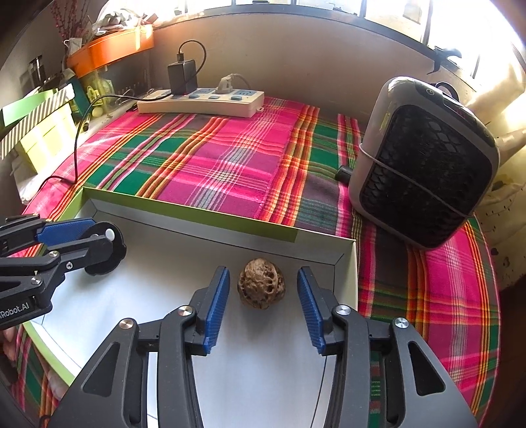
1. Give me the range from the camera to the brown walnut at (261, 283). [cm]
Approx. 10.8 centimeters.
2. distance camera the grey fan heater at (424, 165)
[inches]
Approx. 4.1 inches.
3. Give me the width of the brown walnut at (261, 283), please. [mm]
Approx. 28 millimeters.
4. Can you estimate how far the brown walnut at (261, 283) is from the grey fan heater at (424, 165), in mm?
Approx. 135 millimeters.
